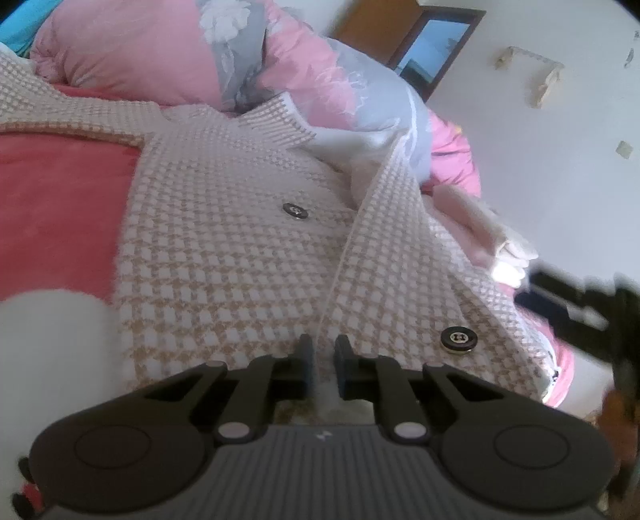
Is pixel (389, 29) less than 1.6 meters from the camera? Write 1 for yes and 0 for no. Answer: 0
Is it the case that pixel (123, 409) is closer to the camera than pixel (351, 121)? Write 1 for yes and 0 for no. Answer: 1
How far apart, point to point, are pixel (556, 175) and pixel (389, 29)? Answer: The Euclidean distance from pixel (556, 175) to pixel (389, 29) measures 1.966 meters.
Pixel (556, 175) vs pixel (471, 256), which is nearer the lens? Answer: Looking at pixel (556, 175) and pixel (471, 256), what sits nearer the lens is pixel (471, 256).
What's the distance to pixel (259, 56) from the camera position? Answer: In camera coordinates, pixel (259, 56) has a depth of 0.463 meters.
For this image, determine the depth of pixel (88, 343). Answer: Looking through the camera, pixel (88, 343) is about 0.105 meters away.
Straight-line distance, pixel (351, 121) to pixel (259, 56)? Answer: The 3D distance between pixel (351, 121) and pixel (259, 56) comes to 0.235 meters.
